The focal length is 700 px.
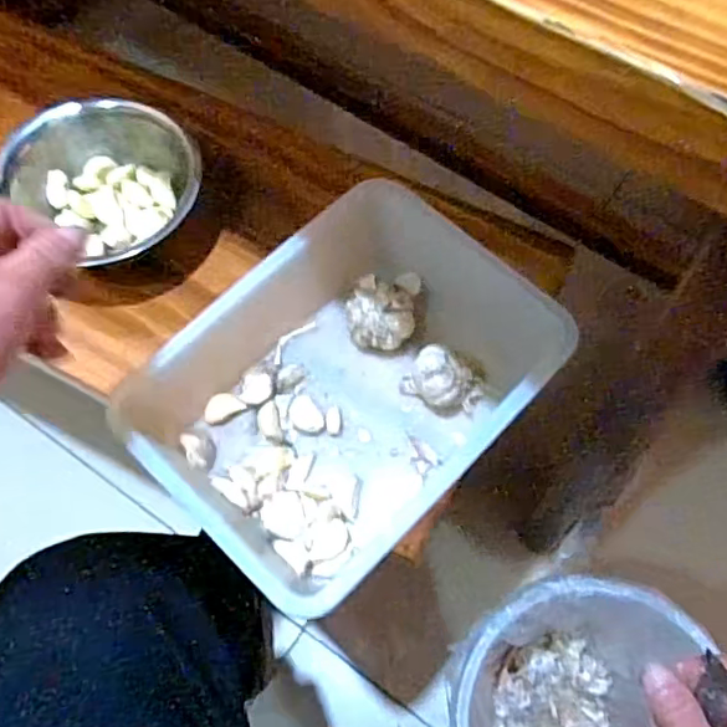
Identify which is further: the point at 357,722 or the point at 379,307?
the point at 357,722

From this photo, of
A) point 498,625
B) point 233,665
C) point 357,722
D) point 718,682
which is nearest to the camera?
point 718,682

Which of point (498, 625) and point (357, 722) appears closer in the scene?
point (498, 625)

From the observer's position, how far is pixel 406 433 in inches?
20.30

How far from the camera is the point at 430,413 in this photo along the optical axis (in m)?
0.522

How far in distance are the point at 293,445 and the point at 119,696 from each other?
0.647ft

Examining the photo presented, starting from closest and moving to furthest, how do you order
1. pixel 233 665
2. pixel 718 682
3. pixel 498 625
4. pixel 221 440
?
pixel 718 682, pixel 233 665, pixel 221 440, pixel 498 625

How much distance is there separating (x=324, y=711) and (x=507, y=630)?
32.9 cm

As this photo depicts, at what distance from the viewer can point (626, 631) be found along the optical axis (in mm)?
663

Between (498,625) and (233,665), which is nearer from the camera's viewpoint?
(233,665)

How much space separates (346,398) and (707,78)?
364 millimetres

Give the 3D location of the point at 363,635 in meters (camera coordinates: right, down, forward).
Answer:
(0.001, 0.331, 0.833)

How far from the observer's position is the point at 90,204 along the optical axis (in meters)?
0.611

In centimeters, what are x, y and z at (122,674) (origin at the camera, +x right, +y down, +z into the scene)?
(-15.4, 20.0, 44.9)

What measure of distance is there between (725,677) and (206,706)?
12.62 inches

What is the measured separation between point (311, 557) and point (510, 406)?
0.562ft

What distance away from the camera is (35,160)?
0.591 meters

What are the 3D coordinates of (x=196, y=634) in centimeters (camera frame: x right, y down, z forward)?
(-11.3, 18.5, 47.5)

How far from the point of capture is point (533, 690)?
0.731m

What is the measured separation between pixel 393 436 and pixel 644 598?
0.916ft

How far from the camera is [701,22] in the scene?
0.725 feet

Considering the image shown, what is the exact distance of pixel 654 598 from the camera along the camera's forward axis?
1.931 ft

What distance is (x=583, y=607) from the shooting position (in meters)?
0.609
